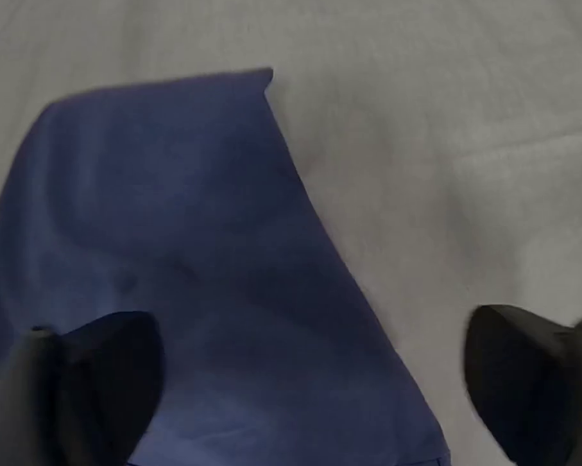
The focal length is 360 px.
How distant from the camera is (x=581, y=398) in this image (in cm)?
5.2

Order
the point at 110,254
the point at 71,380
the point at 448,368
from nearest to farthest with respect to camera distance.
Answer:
the point at 71,380 < the point at 448,368 < the point at 110,254

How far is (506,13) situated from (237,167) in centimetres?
18.9

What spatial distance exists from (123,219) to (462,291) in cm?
14.1

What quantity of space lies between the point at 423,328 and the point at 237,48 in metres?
0.16

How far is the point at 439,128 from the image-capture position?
0.15 m

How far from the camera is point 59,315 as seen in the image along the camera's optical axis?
14.1cm

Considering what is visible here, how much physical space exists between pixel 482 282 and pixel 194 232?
4.56 inches

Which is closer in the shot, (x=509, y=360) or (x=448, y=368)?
(x=509, y=360)

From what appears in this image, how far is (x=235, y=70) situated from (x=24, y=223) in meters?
0.13

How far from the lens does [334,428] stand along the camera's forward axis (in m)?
0.12

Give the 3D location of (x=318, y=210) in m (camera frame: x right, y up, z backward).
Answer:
(0.011, 0.009, -0.145)

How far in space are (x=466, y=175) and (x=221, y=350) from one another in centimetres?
12.1

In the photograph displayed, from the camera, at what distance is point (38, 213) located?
151 millimetres

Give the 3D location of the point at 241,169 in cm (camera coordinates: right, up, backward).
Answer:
(-2.1, 2.6, -15.0)

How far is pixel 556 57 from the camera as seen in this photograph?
15.7 cm

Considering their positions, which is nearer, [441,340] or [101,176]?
[441,340]

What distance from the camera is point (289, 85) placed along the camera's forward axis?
0.536 feet

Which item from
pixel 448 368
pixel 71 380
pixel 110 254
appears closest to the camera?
pixel 71 380

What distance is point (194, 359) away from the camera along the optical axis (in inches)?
5.19

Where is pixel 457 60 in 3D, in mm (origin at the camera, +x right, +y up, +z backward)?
(87, 87, -161)

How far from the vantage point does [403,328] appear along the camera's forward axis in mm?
130

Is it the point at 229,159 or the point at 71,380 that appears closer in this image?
the point at 71,380
